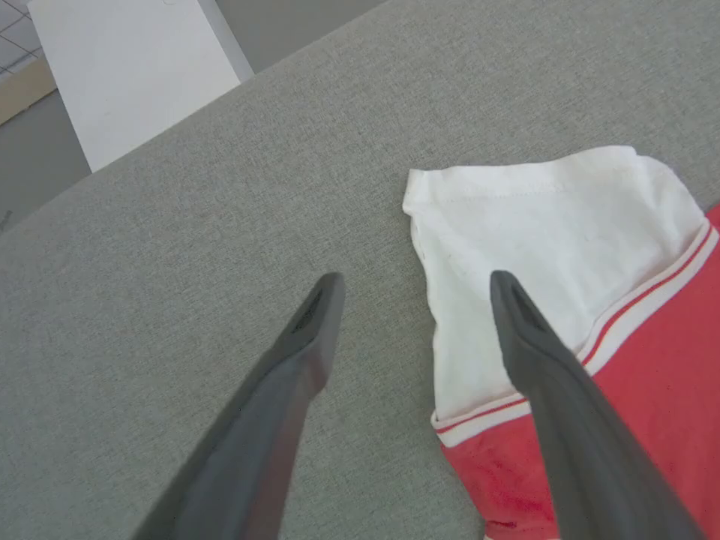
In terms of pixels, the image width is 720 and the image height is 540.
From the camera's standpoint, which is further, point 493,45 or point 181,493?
point 493,45

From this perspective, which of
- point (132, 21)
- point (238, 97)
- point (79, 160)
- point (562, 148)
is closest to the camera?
point (562, 148)

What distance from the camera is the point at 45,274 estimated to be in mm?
241

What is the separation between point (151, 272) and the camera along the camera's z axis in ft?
0.730

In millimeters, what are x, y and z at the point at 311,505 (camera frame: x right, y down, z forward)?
(-24, 121, 193)

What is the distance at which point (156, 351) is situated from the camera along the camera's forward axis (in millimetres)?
216

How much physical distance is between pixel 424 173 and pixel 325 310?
0.121 meters

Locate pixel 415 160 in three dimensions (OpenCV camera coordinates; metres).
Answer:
(0.031, -0.061, 0.198)

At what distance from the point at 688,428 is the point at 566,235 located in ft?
0.373

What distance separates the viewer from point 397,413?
0.187 meters

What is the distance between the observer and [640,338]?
0.166 m

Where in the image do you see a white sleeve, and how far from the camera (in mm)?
[546, 240], 171 mm

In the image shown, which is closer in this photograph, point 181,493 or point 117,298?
point 181,493

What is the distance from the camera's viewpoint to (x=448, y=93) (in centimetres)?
20.0

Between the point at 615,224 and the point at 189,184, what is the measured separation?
0.235m

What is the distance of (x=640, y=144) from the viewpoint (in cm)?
17.5

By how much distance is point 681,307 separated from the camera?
164 millimetres

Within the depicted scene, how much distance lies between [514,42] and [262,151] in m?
0.159
